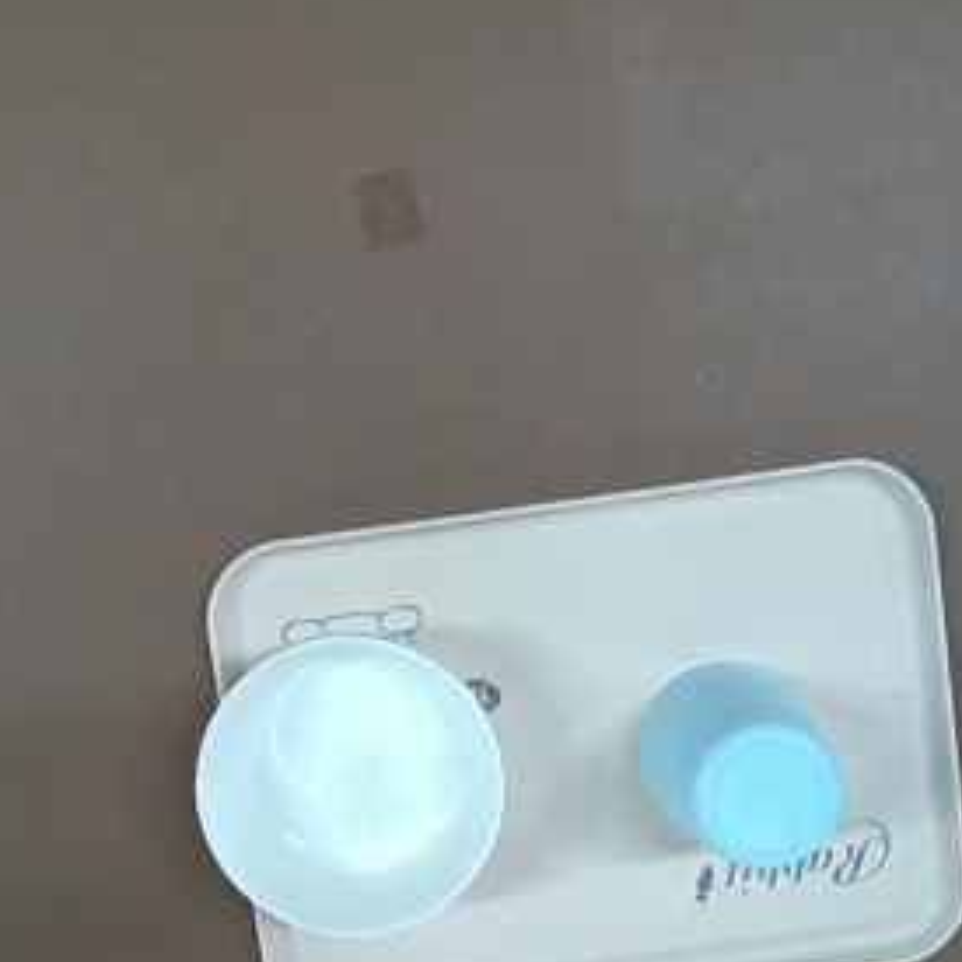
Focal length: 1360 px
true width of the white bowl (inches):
5
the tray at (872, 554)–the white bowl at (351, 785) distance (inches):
9
